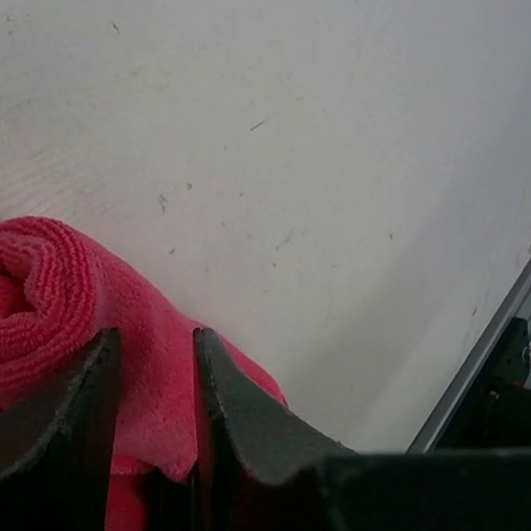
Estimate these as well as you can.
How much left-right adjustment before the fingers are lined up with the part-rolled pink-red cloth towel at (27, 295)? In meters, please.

0.032 to the left

